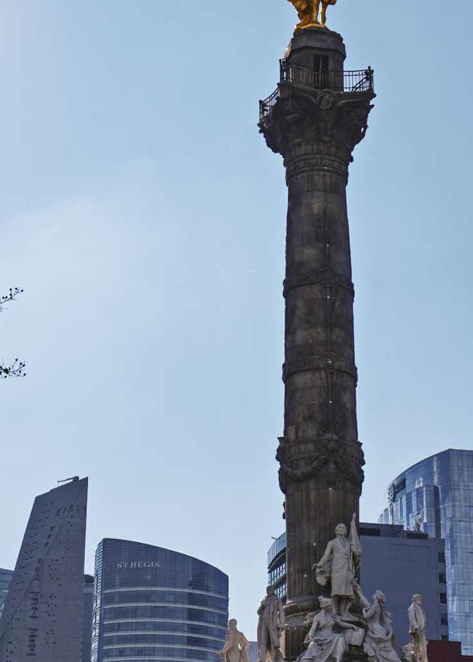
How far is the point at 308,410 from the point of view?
160 ft

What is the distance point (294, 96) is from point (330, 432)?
41.1 ft

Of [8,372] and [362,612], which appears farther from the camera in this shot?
[362,612]

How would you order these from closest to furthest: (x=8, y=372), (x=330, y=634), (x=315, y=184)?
(x=8, y=372) → (x=330, y=634) → (x=315, y=184)

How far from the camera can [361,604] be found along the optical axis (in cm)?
4534

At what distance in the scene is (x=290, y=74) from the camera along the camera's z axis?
53.4 m

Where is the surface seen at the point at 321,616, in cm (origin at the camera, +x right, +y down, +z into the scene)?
(258, 865, 4403)

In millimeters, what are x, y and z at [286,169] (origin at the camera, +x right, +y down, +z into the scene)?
(1853, -5935, 52737)

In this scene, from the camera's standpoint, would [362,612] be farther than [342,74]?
No

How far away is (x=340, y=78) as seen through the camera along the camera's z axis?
175 feet

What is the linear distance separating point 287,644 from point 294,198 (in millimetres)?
15985

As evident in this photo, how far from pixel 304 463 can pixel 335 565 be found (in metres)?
4.10

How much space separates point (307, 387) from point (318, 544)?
537cm

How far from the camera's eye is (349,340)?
4981 centimetres

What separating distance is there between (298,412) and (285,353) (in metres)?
2.42

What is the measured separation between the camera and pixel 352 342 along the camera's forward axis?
49.9 meters

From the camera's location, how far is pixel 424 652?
44.6 m

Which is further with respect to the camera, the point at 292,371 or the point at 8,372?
the point at 292,371

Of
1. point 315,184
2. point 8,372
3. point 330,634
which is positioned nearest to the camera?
point 8,372

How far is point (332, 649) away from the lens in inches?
1689

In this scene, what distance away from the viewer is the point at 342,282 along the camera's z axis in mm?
50371

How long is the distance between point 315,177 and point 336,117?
2.47 meters

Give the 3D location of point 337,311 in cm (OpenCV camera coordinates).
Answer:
(348, -68, 4986)
